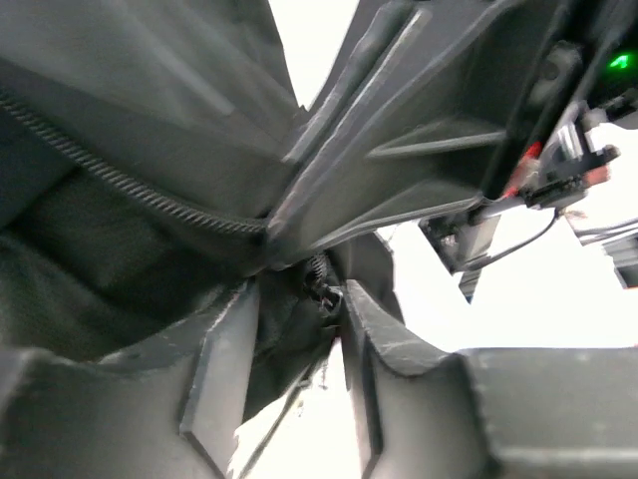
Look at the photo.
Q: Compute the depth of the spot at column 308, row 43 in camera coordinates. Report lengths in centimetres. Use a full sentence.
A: Measured from the camera, the spot at column 308, row 43 is 35.8 cm away.
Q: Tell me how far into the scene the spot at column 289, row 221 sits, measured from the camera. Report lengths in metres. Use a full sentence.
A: The estimated depth of the spot at column 289, row 221 from the camera is 0.092 m.
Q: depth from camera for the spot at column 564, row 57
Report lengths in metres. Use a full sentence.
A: From where the picture was taken, the spot at column 564, row 57 is about 0.102 m away.
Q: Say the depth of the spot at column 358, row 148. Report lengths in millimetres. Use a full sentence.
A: From where the picture was taken, the spot at column 358, row 148 is about 92 mm away.
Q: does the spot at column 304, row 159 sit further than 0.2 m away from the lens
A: No.
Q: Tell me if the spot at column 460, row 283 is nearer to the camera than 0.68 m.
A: Yes.
